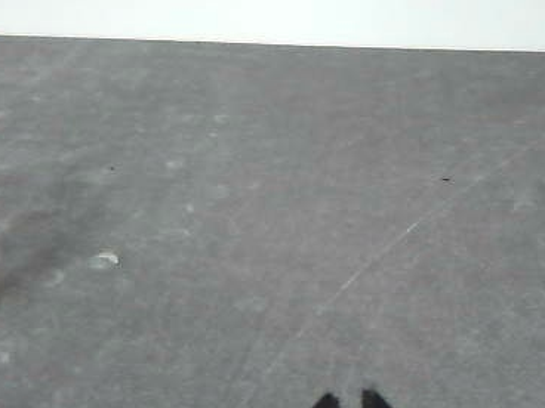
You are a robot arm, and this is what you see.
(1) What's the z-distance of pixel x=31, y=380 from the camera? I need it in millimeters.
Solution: 294
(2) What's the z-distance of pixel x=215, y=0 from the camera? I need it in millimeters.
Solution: 693
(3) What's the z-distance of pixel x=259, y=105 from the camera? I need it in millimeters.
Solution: 562
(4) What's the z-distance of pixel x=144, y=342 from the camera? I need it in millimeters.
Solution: 313
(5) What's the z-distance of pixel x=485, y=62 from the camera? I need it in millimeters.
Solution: 655
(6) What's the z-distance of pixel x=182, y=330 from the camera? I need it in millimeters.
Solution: 319
